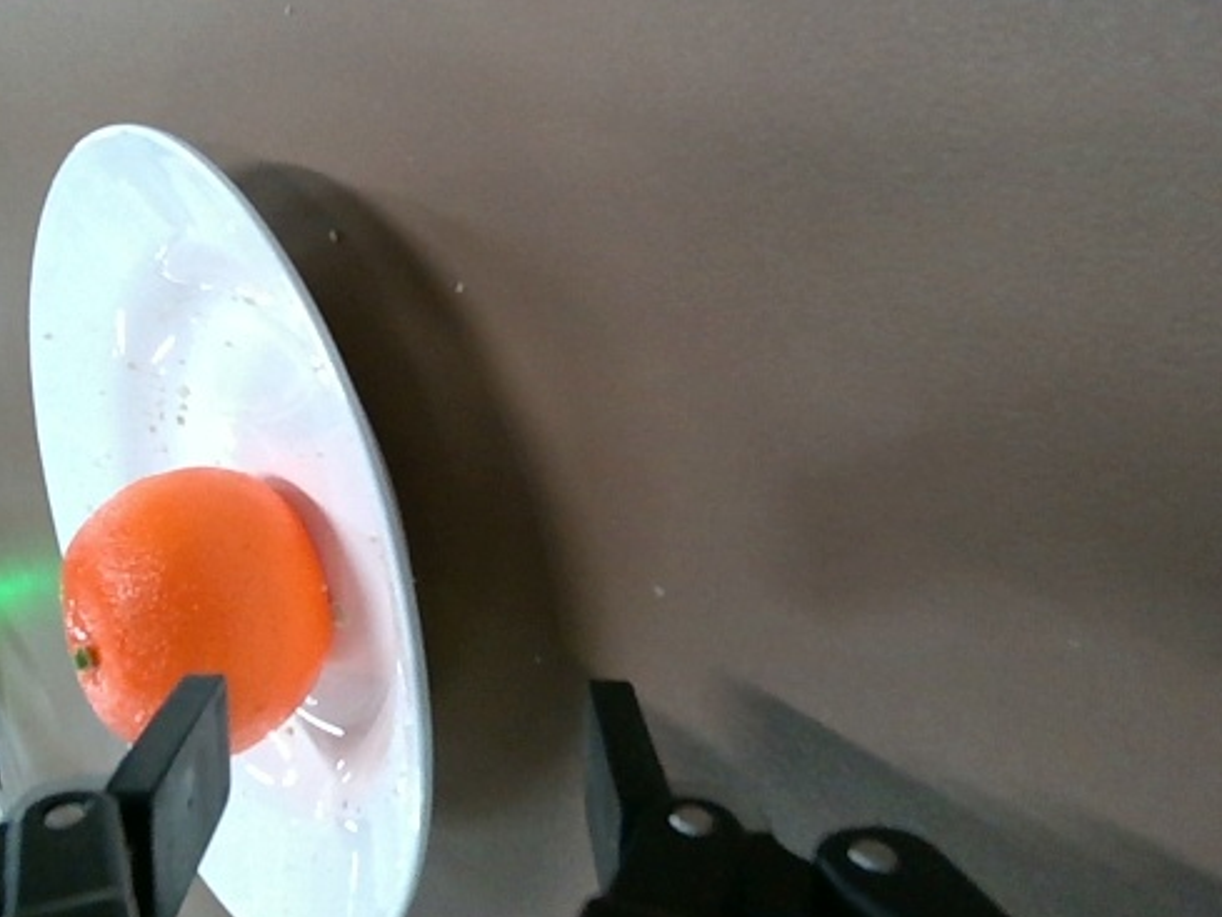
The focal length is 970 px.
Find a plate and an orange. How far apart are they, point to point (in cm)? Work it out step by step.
Plate: pixel (181, 348), depth ≈ 28.3 cm
Orange: pixel (193, 573), depth ≈ 22.3 cm
Offset across the image ≈ 5.8 cm
Depth offset = 28.3 − 22.3 = 6.0 cm
Distance = √(offset across the image² + depth offset²) = √(5.8² + 6.0²) = 8.3 cm
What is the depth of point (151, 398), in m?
0.302
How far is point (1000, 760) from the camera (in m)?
0.130
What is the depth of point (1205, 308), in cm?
10.3
